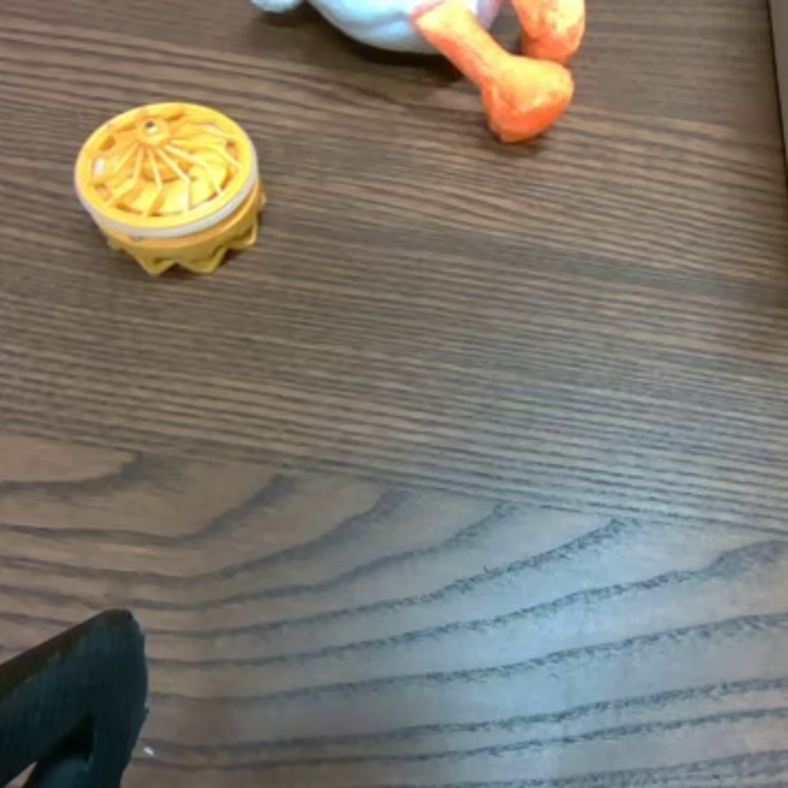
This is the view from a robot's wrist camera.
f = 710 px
teleop check: sideways distance from claw to the round yellow toy seen at [169, 187]? Answer: left: 9.3 centimeters
Up-down offset from the TCP line to the round yellow toy seen at [169, 187], per the wrist camera? Answer: up: 3.7 centimeters
How far in front of the tool tip does the round yellow toy seen at [169, 187] sit along the approach axis, ignoring sideways offset? Answer: 13.7 centimeters
